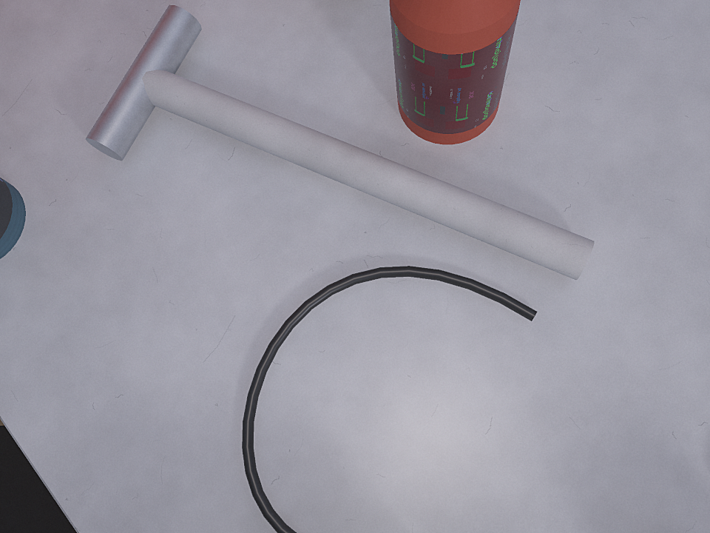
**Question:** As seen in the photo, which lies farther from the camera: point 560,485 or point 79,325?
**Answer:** Point 79,325.

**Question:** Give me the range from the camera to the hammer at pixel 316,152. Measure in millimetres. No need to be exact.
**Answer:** 403 mm.

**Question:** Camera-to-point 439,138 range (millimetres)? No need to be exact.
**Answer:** 414 mm.

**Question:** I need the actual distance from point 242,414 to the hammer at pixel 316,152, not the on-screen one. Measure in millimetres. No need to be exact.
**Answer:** 166 mm.

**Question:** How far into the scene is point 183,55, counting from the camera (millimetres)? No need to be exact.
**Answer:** 450 mm.

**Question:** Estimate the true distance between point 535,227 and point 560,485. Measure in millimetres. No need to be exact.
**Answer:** 145 mm.

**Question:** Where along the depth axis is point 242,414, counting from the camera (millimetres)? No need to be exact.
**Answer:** 387 mm.

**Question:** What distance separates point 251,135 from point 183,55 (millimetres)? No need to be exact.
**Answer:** 89 mm.

